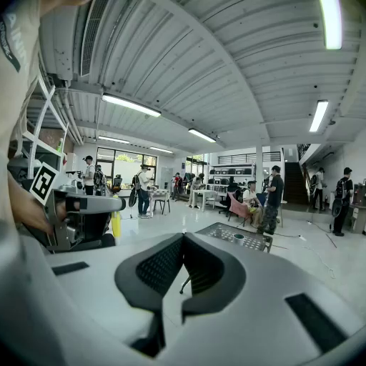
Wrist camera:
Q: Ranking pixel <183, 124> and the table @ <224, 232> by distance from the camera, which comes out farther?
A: Pixel <183, 124>
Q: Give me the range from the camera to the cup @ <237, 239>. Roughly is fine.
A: 62 centimeters
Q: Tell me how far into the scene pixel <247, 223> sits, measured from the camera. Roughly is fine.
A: 270 centimeters
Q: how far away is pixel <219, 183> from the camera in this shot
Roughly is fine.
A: 440 centimeters
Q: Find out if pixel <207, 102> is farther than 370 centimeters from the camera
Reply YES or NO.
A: NO
